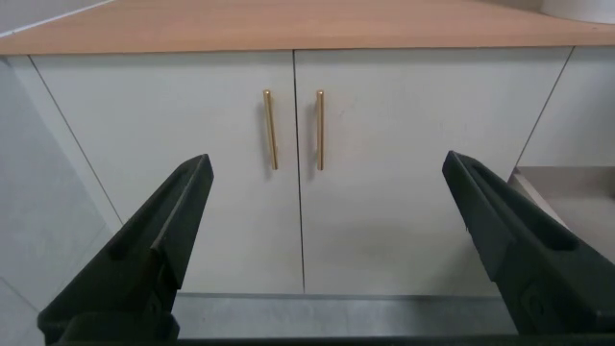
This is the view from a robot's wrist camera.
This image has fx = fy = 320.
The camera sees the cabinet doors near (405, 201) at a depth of 60.9 cm.
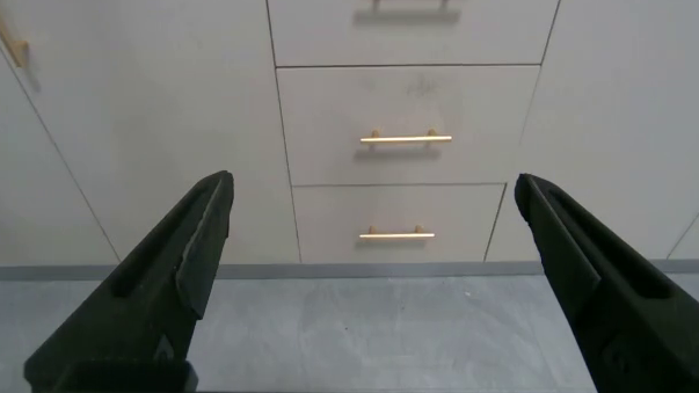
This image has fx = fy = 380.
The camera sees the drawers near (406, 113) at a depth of 61.4 cm.
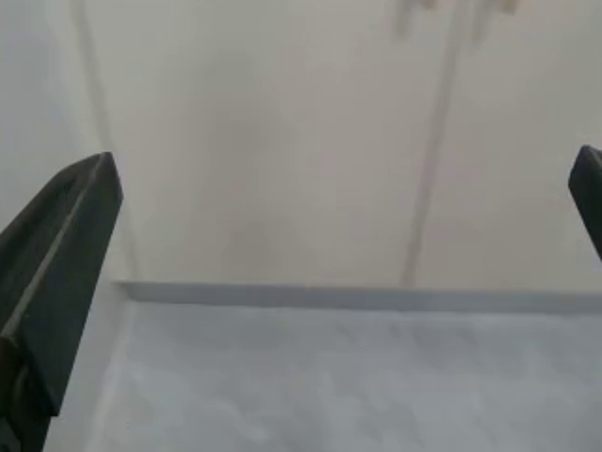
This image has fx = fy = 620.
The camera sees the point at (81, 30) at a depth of 61.6 cm.
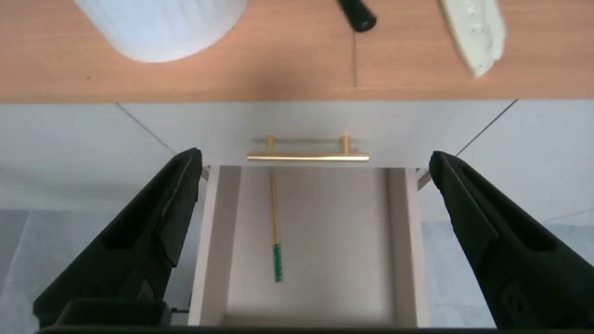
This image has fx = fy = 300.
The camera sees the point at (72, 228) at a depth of 102.9 cm.
